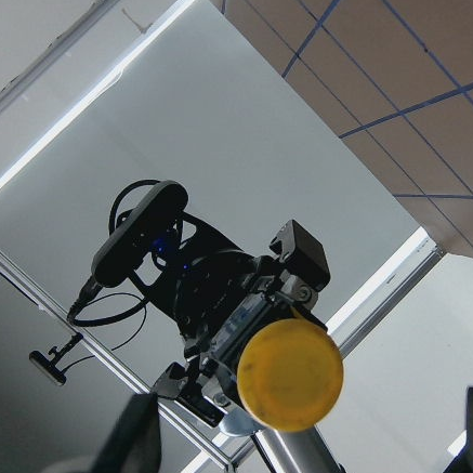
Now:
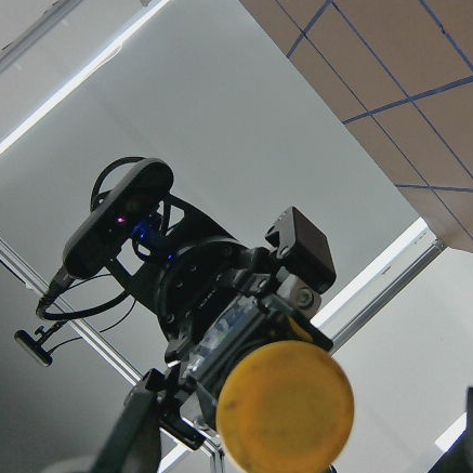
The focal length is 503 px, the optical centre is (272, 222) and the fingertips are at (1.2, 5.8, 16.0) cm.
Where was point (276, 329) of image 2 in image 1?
[281, 315]
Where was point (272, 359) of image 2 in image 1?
[278, 332]
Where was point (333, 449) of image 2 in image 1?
[328, 403]
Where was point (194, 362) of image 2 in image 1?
[213, 347]
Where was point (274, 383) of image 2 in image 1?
[280, 350]
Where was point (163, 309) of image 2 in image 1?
[181, 312]
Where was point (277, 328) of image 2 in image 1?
[282, 315]
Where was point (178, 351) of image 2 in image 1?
[197, 344]
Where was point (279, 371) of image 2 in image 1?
[284, 341]
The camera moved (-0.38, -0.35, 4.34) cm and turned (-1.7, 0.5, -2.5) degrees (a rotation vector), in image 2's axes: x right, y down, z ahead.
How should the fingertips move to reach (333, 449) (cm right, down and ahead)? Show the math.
Same point in image 1: (328, 403)
Lens distortion: small
Corrected for the turn = (328, 403) rotated by (1.7, -0.5, 2.5) degrees = (315, 388)
Disparity in y = 388 - 449 = -61 px
Pixels from centre = 388 - 222 = 166 px
Depth = (focal length * move down - pixels from centre * move ahead) / disparity = (503 * (-0.35) - 166 * 4.34) / (-61) = (-176.05 - 720.44) / (-61) = -896.49 / (-61) = 14.7 cm
Right of the camera = (x - centre x) * depth / focal length = (333 - 272) * 14.7 / 503 = 1.8 cm
Down from the camera = (y - centre y) * depth / focal length = (449 - 222) * 14.7 / 503 = 6.6 cm
From the fingertips = (right, down, depth) - fingertips = (1.8, 6.6, 14.7) - (1.2, 5.8, 16.0) = (0.6, 0.8, -1.3) cm
Would the fingertips close on that exact spot? yes
